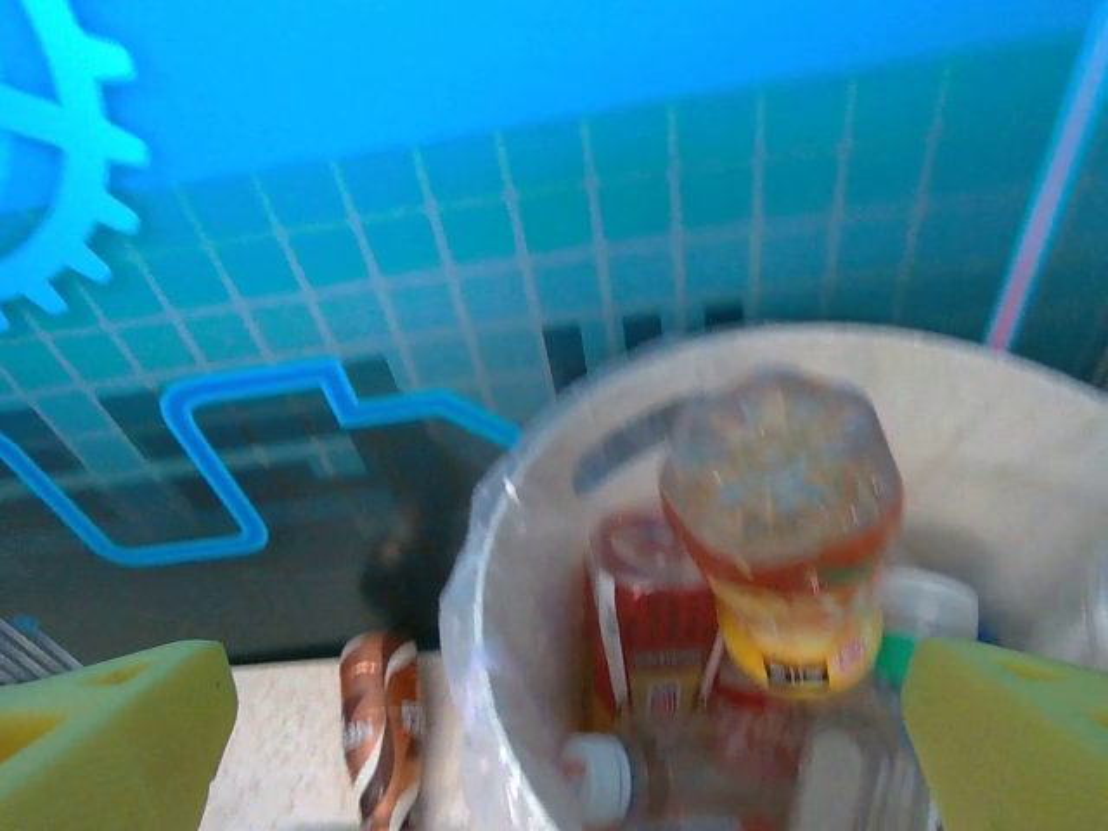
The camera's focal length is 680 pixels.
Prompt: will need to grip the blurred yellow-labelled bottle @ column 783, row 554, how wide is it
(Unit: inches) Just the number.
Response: 2.3

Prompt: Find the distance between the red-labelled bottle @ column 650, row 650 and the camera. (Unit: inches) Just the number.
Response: 12.1

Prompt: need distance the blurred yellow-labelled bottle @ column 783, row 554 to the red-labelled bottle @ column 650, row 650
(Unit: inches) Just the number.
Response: 6.0

